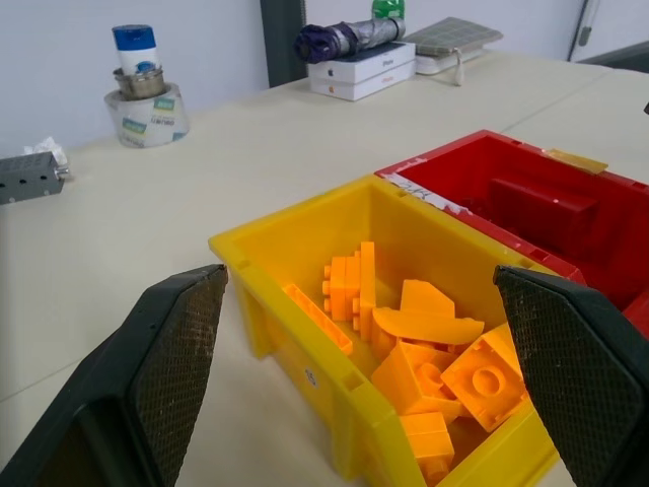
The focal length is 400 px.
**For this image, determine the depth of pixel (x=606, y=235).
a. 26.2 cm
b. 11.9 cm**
a

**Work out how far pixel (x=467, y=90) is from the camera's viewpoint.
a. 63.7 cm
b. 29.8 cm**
a

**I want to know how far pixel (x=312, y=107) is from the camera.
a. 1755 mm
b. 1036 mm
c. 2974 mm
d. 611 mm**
d

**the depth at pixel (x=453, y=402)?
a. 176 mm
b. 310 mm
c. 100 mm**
a

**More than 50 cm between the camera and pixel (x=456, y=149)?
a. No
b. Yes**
a

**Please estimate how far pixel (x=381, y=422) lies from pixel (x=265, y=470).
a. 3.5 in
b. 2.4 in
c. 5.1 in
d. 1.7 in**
a

